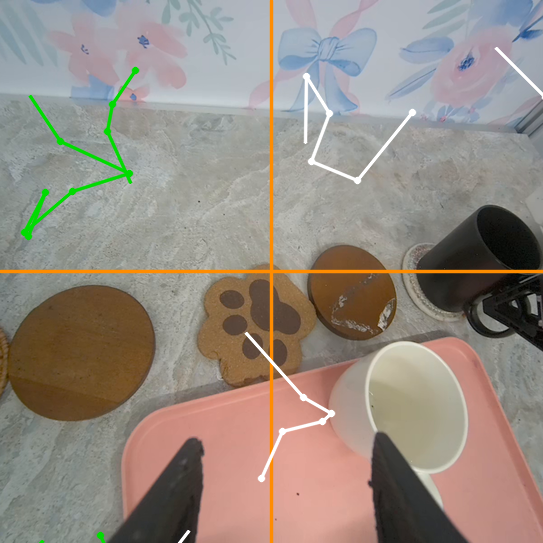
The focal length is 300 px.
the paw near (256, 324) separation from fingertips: 211 mm
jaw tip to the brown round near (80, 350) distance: 232 mm
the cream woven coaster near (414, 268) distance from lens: 379 mm
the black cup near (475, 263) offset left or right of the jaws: 200 mm right
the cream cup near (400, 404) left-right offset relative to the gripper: 104 mm right
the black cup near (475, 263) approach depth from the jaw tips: 226 mm
